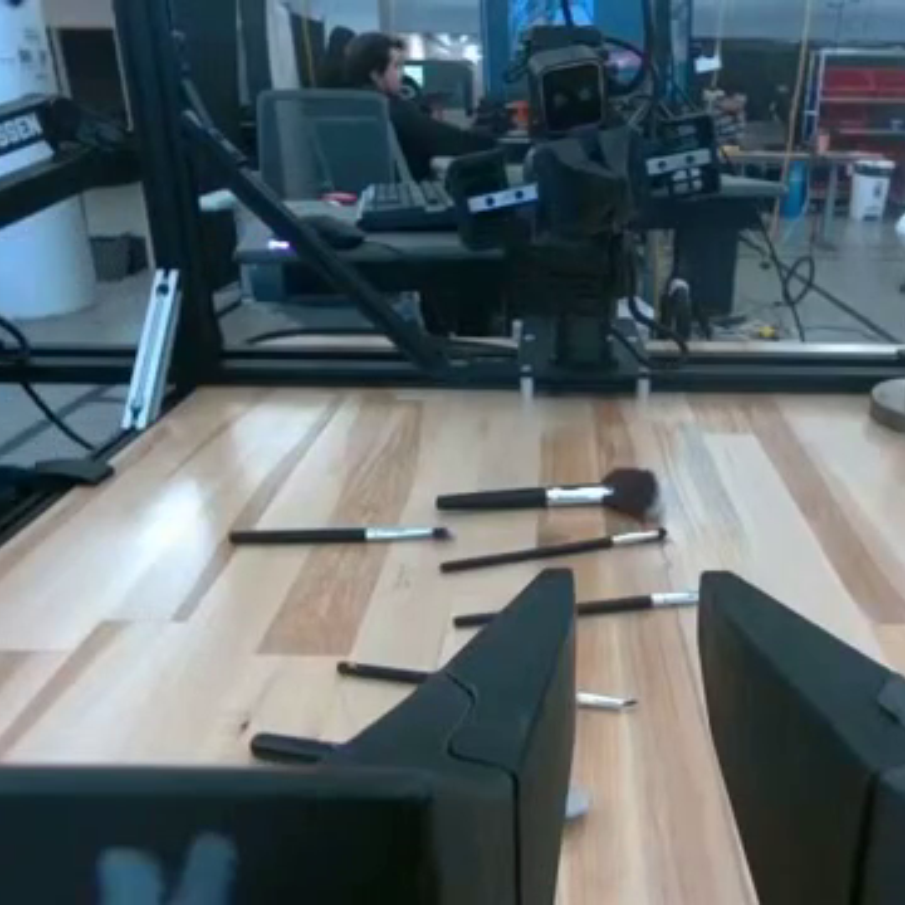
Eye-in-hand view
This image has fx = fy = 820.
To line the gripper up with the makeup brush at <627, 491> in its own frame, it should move 1 inch to the right and 6 inches down.
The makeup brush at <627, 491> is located 17 inches from the end effector's fingertips.
